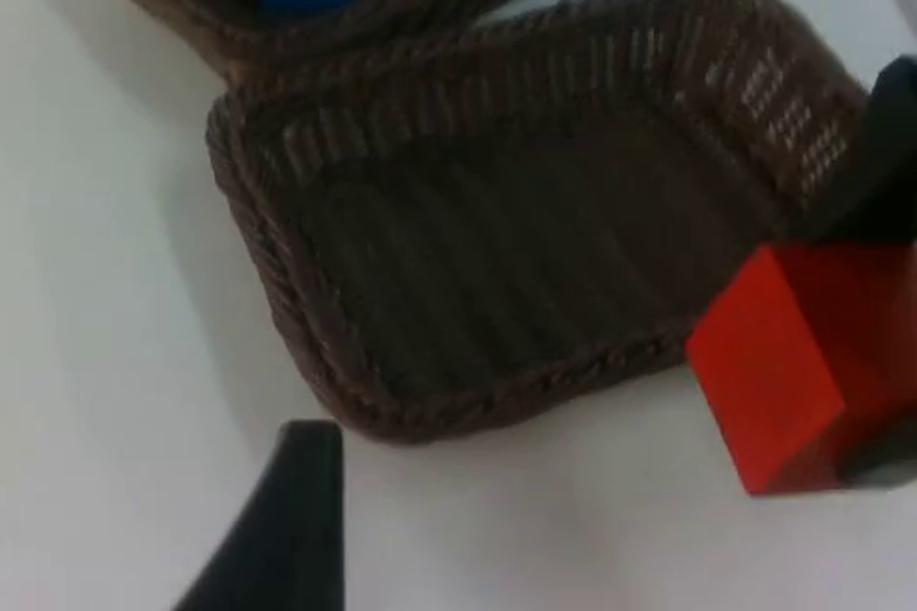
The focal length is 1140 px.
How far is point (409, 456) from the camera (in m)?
0.470
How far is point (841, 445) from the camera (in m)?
0.287
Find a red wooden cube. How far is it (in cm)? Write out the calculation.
Location: (802, 354)
Opposite edges: (801, 245), (801, 490)
Size in pixels = 490 − 245 = 245 px
True size ≈ 6.4 cm
Distance from the camera = focal length × true size ÷ size in pixels = 1140 × 6.4 ÷ 245 = 29.8 cm
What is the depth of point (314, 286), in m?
0.455
